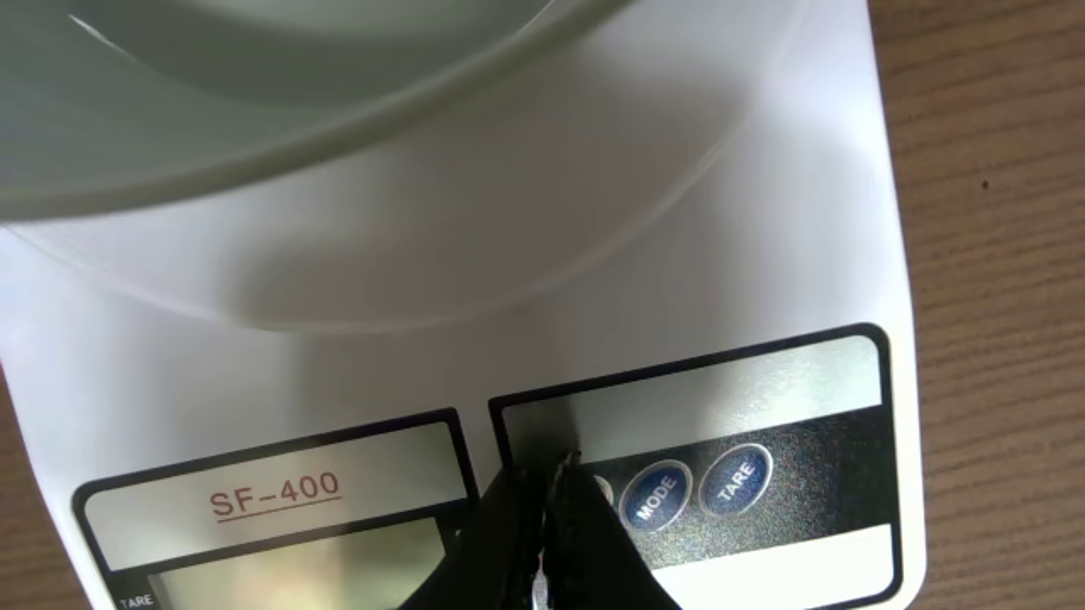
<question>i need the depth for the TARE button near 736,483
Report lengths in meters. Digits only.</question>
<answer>0.10</answer>
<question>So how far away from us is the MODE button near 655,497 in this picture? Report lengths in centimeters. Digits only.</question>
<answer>10</answer>
